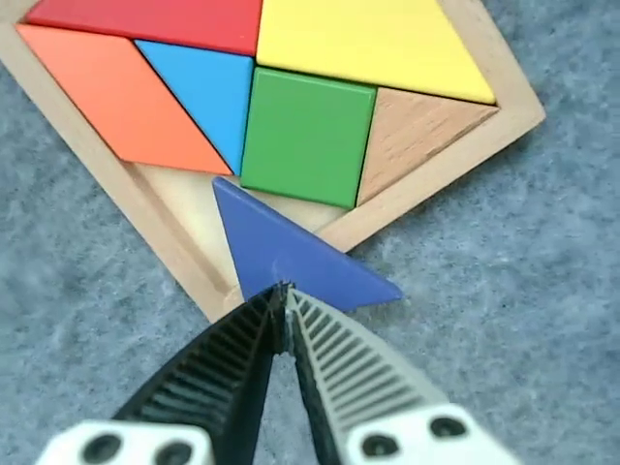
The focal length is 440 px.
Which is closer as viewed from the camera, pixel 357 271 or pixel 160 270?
pixel 357 271

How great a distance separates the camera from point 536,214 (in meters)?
0.137

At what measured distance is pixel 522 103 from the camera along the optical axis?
0.123m

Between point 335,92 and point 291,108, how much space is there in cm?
1.3

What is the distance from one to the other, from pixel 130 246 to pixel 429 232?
0.333 feet

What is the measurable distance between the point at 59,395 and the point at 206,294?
0.257 ft

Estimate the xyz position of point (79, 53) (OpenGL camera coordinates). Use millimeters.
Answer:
(-67, 53, -129)

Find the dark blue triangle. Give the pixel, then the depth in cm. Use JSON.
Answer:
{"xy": [286, 256], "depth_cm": 13.2}

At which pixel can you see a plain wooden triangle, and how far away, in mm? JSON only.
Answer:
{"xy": [417, 131], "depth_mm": 125}

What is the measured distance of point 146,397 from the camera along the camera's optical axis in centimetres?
8.4

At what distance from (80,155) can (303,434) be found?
0.123 m

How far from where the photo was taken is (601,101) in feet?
0.421

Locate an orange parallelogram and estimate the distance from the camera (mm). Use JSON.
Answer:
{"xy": [108, 92], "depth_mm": 131}

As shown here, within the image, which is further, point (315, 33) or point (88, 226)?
point (88, 226)

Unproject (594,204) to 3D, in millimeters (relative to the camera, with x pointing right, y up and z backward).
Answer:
(88, 9, -135)

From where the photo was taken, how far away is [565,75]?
5.02 inches

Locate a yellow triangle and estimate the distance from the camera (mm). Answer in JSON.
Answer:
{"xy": [368, 44], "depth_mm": 121}

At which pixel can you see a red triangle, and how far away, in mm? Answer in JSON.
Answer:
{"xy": [146, 19], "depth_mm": 124}

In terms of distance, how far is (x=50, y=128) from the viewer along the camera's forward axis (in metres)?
0.144

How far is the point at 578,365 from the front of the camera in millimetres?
148

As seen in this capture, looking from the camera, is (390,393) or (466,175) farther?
(466,175)

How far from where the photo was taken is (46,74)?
0.132 m

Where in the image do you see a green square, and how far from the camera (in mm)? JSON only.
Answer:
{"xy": [305, 136], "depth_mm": 128}
